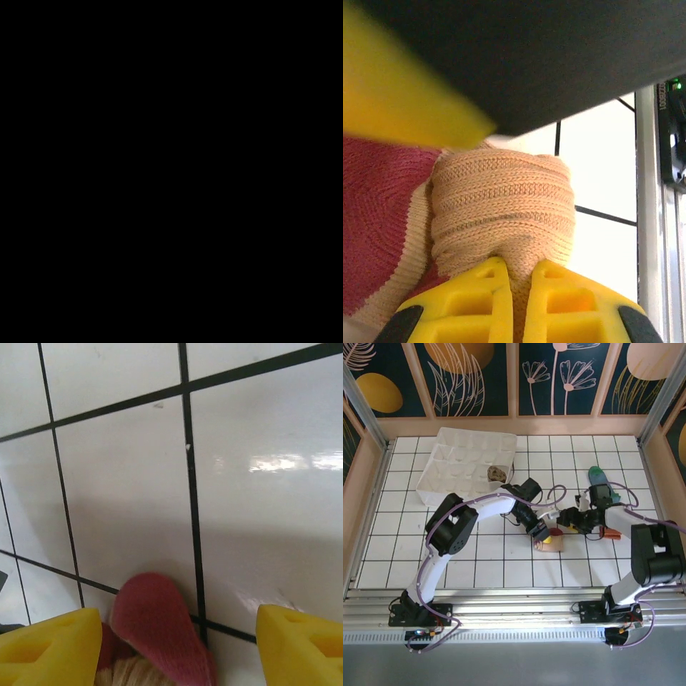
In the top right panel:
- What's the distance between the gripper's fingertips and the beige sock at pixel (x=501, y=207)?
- approx. 1.0 in
